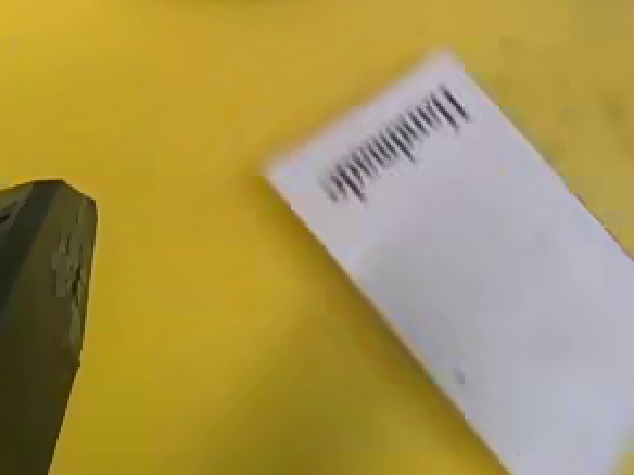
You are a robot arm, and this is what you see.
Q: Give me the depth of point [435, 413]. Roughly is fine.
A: It's 16 centimeters away.
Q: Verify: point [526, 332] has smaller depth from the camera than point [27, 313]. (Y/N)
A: N
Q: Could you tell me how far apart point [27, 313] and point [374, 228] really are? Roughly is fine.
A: The distance is about 10 centimeters.
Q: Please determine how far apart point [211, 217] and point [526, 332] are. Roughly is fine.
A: 7 centimeters or so.
